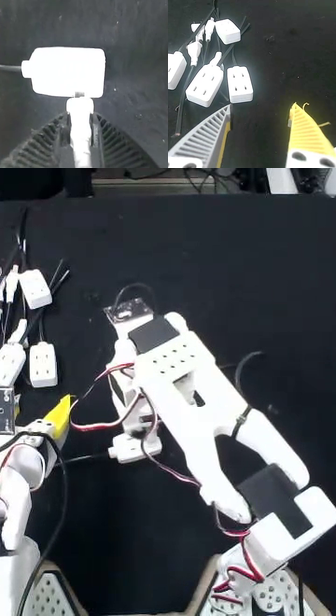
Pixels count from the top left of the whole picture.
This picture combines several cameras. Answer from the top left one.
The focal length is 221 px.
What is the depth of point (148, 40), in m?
0.147
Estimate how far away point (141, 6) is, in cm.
13.5
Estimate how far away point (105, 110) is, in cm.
18.2
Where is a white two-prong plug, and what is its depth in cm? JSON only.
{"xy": [81, 136], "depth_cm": 12.1}
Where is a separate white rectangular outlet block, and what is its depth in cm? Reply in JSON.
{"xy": [68, 70], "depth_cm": 14.1}
